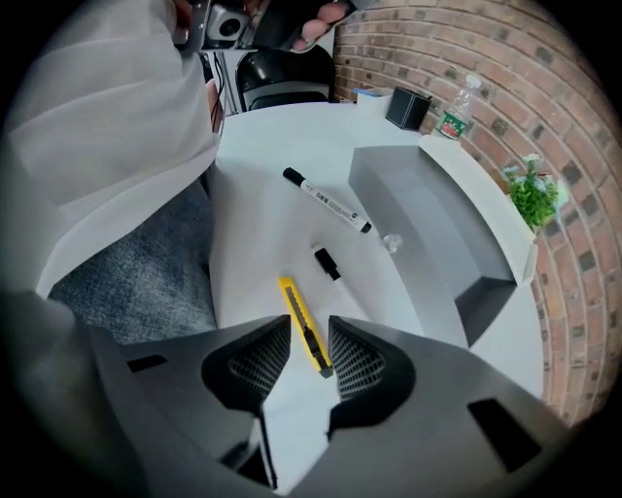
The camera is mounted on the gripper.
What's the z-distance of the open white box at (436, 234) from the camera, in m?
~0.137 meters.

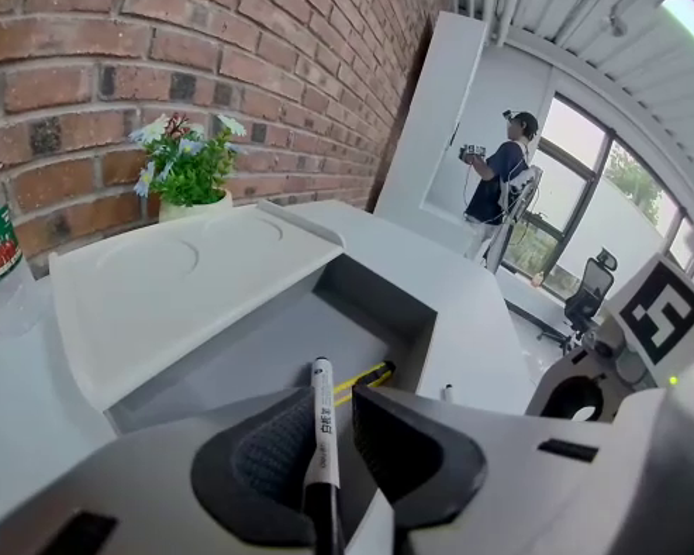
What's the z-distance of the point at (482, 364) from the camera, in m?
~0.252 meters.

